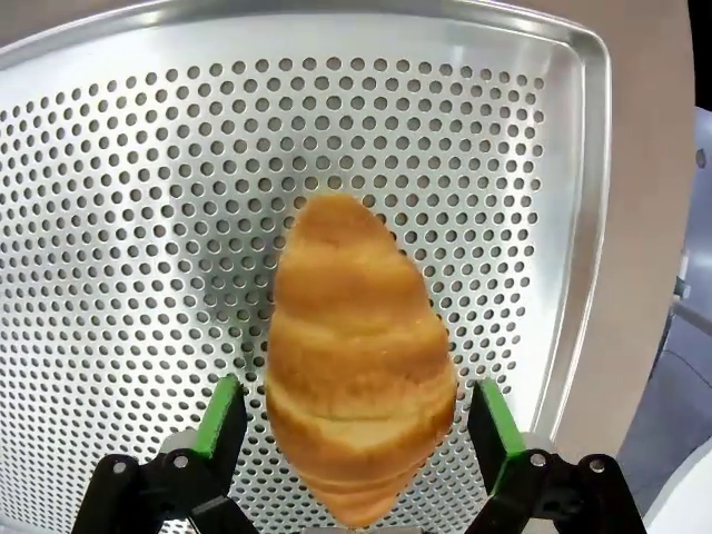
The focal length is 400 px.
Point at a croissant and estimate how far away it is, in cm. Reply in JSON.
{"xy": [356, 345], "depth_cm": 11.5}
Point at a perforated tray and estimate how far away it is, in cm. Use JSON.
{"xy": [134, 168], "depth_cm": 12.7}
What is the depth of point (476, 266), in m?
0.158
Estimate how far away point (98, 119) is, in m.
0.119
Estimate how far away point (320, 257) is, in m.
0.117
